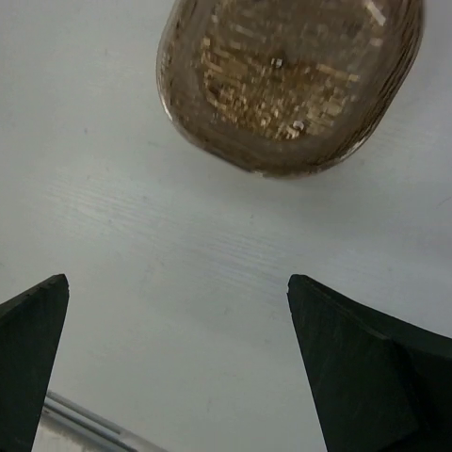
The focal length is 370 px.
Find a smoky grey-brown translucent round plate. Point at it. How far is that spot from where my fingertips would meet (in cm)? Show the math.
Where the fingertips would meet: at (175, 286), depth ~ 14.9 cm
Smoky grey-brown translucent round plate: at (280, 87), depth ~ 23.5 cm
Forward = object depth - fingertip depth = 23.5 - 14.9 = 8.6 cm
Right of the fingertips ~ 6.5 cm
Down from the fingertips ~ -11.4 cm
Total distance = sqrt(forward**2 + right**2 + down**2) = sqrt(8.6**2 + 6.5**2 + (-11.4)**2) = 15.7 cm
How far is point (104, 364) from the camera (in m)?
0.349
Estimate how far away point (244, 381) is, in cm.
30.4
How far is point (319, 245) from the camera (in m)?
0.265
